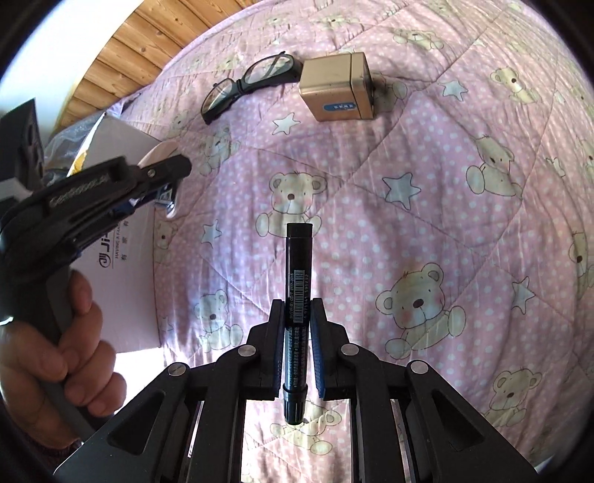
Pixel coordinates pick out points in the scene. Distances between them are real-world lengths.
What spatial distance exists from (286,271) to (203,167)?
0.188 m

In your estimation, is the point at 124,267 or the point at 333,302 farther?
the point at 124,267

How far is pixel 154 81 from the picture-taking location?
0.417m

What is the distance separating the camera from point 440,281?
0.428 feet

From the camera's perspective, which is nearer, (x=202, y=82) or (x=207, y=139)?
(x=207, y=139)

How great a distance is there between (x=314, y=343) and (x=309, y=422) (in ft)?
0.400

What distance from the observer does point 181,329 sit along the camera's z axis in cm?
22.0

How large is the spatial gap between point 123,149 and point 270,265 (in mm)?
259

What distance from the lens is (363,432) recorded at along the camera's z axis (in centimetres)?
4.2

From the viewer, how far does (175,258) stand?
0.782 feet

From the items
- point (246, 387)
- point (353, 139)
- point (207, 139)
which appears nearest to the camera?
point (246, 387)

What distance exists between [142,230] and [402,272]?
0.965ft

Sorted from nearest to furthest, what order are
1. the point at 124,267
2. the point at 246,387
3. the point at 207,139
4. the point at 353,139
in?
the point at 246,387 < the point at 353,139 < the point at 124,267 < the point at 207,139

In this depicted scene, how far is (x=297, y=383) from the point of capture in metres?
0.113

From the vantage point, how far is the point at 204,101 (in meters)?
0.254

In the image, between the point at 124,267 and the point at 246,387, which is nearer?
the point at 246,387

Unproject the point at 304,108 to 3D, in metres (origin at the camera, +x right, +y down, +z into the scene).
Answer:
(0.011, -0.135, 0.195)

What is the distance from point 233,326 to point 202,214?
120 millimetres

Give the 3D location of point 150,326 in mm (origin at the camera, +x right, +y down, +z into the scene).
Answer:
(-179, 100, 231)

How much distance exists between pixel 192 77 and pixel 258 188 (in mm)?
330

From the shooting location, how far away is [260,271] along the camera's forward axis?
0.618ft

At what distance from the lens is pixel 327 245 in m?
0.168

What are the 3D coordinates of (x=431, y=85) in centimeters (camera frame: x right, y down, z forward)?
(12.6, -14.8, 14.3)
